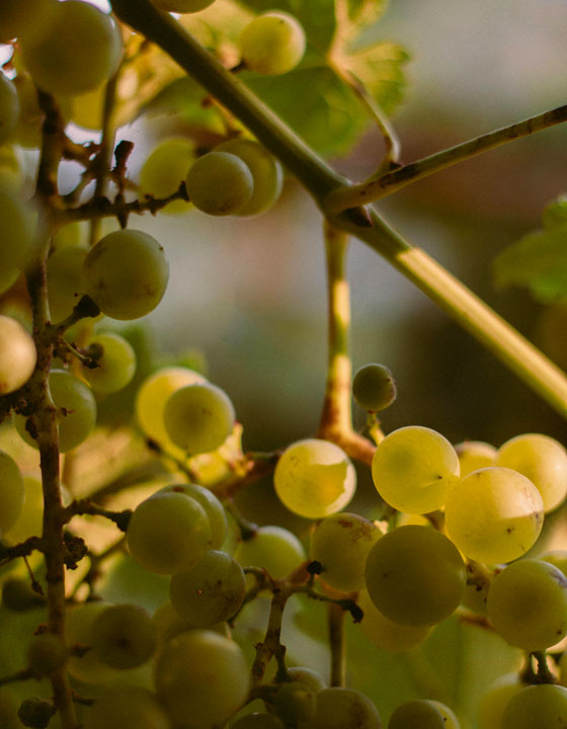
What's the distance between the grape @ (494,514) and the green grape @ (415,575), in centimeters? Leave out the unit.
1.8
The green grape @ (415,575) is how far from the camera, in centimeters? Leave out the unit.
17.3
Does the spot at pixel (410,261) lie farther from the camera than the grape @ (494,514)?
Yes.
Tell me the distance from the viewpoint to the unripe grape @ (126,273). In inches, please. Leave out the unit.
6.9
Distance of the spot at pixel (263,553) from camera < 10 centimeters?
No.
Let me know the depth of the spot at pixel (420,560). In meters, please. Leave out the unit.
0.173
